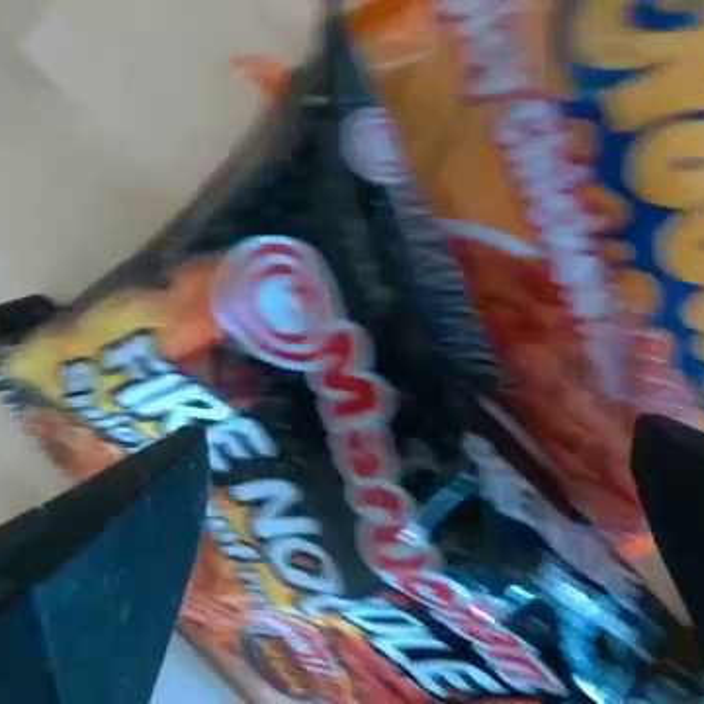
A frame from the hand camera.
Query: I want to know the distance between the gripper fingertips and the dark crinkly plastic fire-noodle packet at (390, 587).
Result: 2.4 centimeters.
